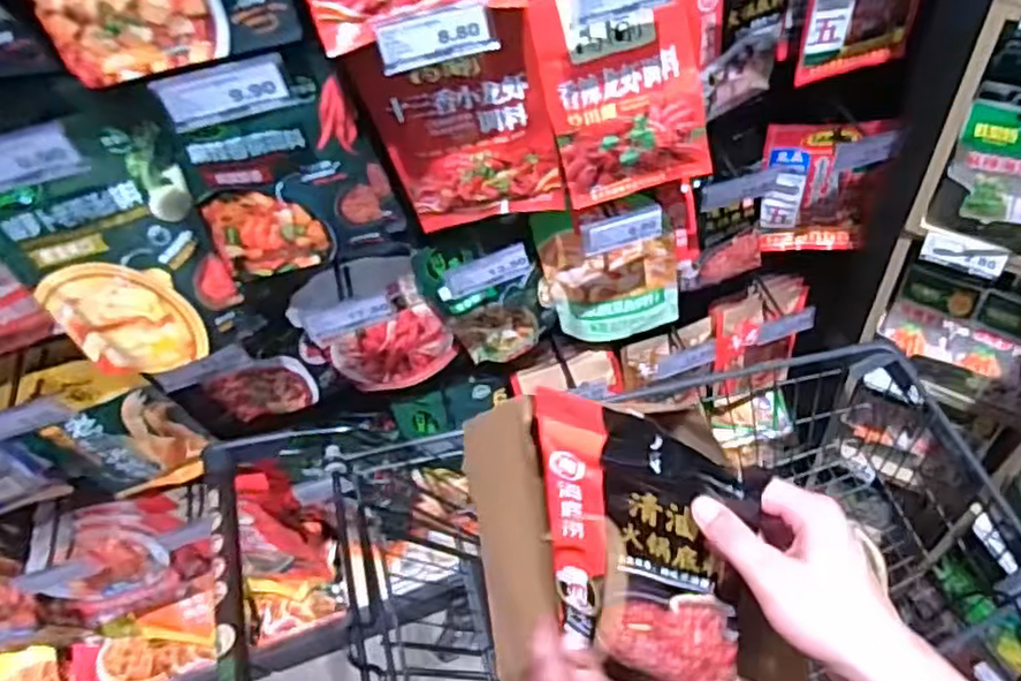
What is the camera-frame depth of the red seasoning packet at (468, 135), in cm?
79.8
